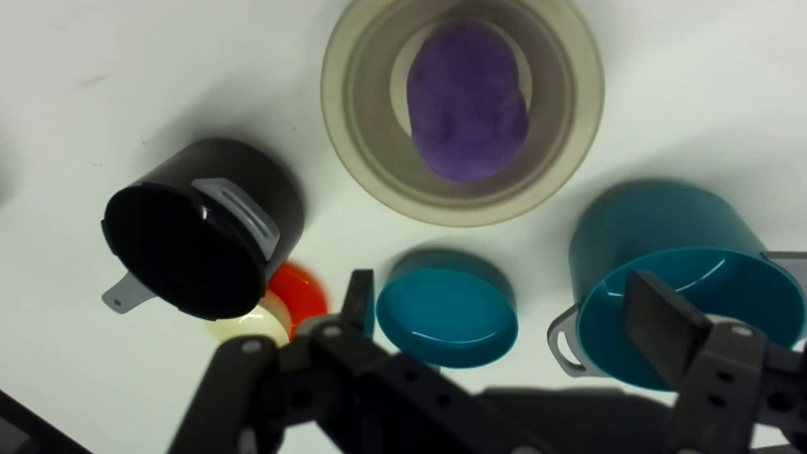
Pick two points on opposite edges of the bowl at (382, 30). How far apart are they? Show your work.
True size ≈ 15.9 cm
Edge pixels: (323, 113), (601, 113)
Apparent size = 601 - 323 = 278 px
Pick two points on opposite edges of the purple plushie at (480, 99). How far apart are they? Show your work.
True size ≈ 6.0 cm
Edge pixels: (409, 110), (520, 93)
Apparent size = √((520 - 409)² + (110 - 93)²) = 112 px
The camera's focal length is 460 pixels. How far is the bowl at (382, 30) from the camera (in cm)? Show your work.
Distance = focal length × true size / apparent size = 460 × 15.9 / 278 = 26.3 cm
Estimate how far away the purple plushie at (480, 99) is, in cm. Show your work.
Distance = focal length × true size / apparent size = 460 × 6.0 / 112 = 24.6 cm
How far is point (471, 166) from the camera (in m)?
0.25
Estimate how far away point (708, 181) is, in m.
0.30
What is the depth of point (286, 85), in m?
0.31
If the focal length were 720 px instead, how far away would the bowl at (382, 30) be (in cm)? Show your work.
Distance = focal length × true size / apparent size = 720 × 15.9 / 278 = 41.2 cm
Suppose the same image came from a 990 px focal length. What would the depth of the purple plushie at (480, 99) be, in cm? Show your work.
Distance = focal length × true size / apparent size = 990 × 6.0 / 112 = 53.0 cm
